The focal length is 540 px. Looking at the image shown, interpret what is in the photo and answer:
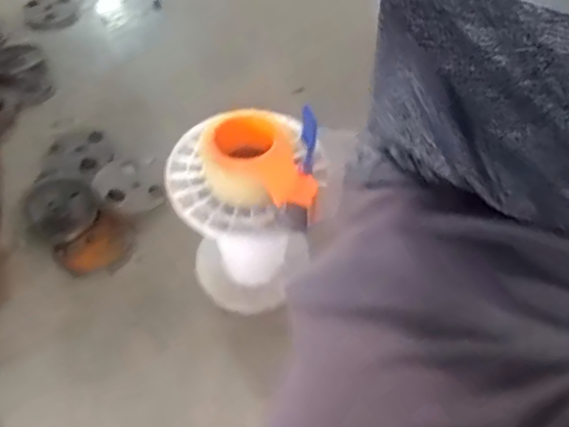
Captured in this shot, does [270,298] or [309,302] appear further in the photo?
[270,298]

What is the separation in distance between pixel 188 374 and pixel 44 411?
0.607 ft

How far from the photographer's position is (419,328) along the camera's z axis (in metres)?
0.28

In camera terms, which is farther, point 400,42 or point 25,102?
point 25,102

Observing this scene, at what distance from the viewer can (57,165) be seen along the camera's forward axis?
2.986 ft

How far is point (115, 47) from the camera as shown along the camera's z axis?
115.1 centimetres

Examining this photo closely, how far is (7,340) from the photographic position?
29.76 inches

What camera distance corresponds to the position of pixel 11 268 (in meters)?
0.83

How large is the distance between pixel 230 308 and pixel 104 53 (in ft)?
2.13

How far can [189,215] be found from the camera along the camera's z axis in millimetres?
625

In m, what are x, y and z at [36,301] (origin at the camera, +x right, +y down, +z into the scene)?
(-0.351, 0.125, 0.786)

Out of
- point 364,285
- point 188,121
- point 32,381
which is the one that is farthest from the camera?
point 188,121

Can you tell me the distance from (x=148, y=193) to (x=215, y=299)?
0.688 feet

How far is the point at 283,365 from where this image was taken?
73.8cm

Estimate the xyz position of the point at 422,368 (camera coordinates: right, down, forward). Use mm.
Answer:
(67, 75, 262)

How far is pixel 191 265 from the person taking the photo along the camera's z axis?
0.82 m

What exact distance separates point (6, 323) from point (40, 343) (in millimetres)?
56

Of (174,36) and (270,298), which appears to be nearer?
(270,298)

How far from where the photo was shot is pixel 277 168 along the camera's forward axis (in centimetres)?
60.1

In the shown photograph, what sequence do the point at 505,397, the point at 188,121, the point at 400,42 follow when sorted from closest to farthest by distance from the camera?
1. the point at 505,397
2. the point at 400,42
3. the point at 188,121

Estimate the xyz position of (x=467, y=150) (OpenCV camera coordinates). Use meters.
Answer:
(0.108, -0.037, 0.315)

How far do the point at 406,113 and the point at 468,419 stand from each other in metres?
0.19

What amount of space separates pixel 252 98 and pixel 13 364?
0.62 metres
